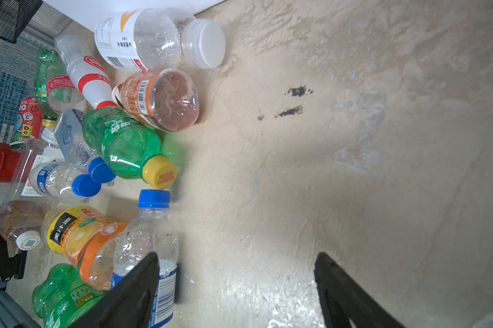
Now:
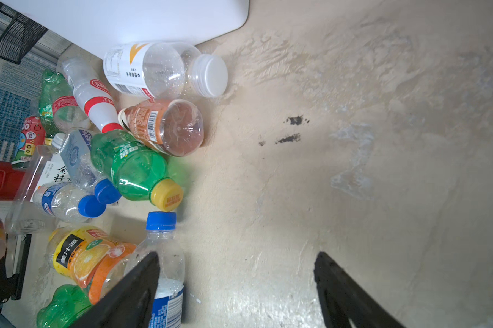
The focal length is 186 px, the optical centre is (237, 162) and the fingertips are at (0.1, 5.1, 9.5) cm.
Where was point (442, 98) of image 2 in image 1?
[467, 58]
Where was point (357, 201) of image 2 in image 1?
[363, 177]
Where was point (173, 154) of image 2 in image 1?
[166, 128]
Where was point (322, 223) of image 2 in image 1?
[323, 201]
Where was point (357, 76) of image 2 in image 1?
[368, 39]
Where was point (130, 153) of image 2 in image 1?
[122, 128]
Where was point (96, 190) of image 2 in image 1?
[90, 169]
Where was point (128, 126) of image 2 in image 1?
[121, 102]
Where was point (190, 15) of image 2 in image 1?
out of view
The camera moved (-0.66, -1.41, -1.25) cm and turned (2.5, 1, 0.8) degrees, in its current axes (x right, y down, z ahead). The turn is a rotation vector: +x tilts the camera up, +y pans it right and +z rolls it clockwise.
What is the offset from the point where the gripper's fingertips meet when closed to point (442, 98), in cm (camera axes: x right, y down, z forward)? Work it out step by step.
Same point in image 1: (467, 58)
Lens distortion: small
Without the rotation = (467, 58) rotated by (-2.5, -1, -0.8) degrees = (453, 67)
Disparity in y = 67 - 98 = -31 px
Pixels from centre = 67 - 162 = -95 px
Depth = (focal length * move down - pixels from centre * move ahead) / disparity = (186 * (-1.41) - (-95) * (-1.25)) / (-31) = (-262.26 - 118.75) / (-31) = -381.01 / (-31) = 12.3 cm
Right of the camera ~ 13.7 cm
Down from the camera ~ -4.0 cm
Offset = (right, down, depth) - fingertips = (13.7, -4.0, 12.3) - (0.1, 5.1, 9.5) = (13.6, -9.1, 2.8) cm
Would the fingertips close on that exact spot? no
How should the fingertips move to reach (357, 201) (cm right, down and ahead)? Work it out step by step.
Same point in image 1: (363, 177)
Lens distortion: small, but non-square pixels can throw off triangulation
Estimated depth ~ 14.5 cm
Right of the camera ~ 9.5 cm
Down from the camera ~ 2.9 cm
Offset = (right, down, depth) - fingertips = (9.5, 2.9, 14.5) - (0.1, 5.1, 9.5) = (9.4, -2.2, 5.0) cm
Would the fingertips close on that exact spot? no
